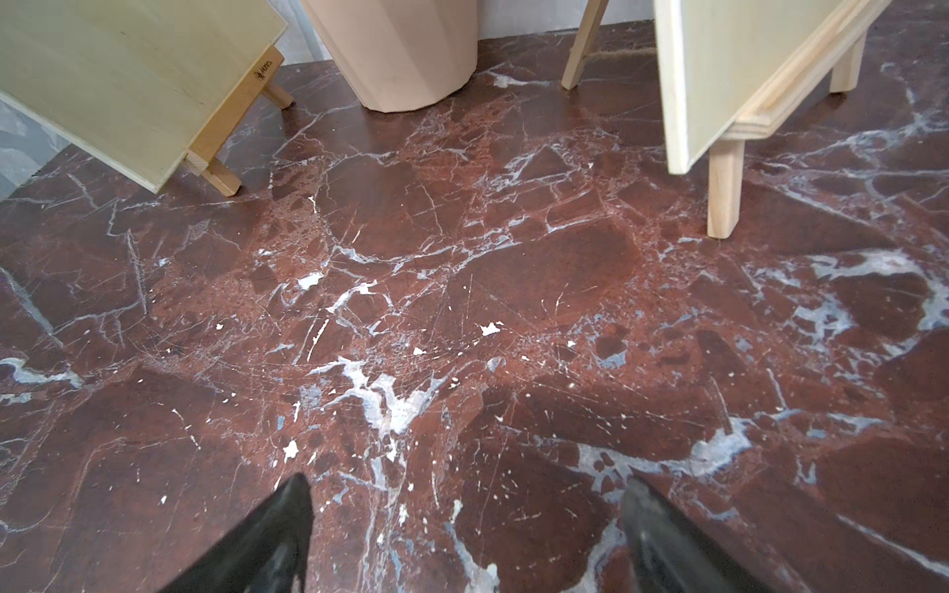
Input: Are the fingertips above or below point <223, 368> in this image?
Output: In the image, the fingertips are below point <223, 368>.
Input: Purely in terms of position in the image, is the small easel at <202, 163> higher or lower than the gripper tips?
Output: The small easel at <202, 163> is higher in the image.
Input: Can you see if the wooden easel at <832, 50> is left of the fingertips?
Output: no
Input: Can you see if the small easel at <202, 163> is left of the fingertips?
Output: yes
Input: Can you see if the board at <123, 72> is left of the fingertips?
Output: yes
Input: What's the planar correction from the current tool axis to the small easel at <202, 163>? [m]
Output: It's 0.253 m left and 0.054 m up.
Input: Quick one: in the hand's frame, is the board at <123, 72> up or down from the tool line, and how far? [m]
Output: You'd move 0.123 m up.
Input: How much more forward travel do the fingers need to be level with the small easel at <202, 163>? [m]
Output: Roughly 0.275 m.
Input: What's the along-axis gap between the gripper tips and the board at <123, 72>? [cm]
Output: It's 27.9 cm.
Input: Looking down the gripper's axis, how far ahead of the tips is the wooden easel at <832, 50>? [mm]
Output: 148 mm forward.
